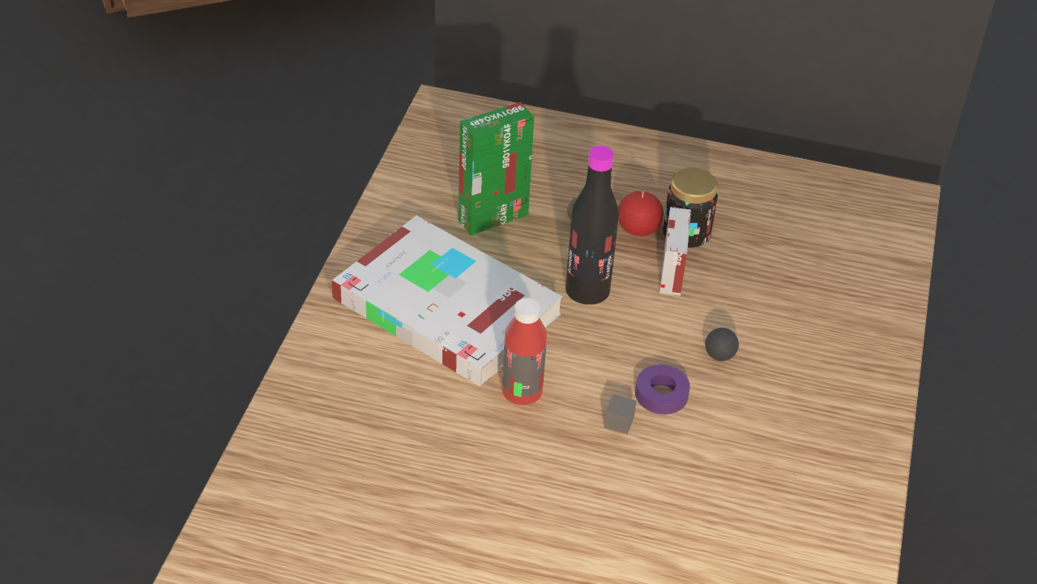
> Tell me how far into the scene the jar at [695, 199] sits, measured from the camera.
2.08 m.
> please estimate depth for the ball at [722, 344]
1.96 m.
> Who is nearer to the camera, the box at [495, 168] or the spot at [116, 518]?
The box at [495, 168].
> quick q: the spot at [486, 221] under 3 m from the cam?
Yes.
> If I'm looking through this camera, how far away is the spot at [499, 264]?
2.06 m.
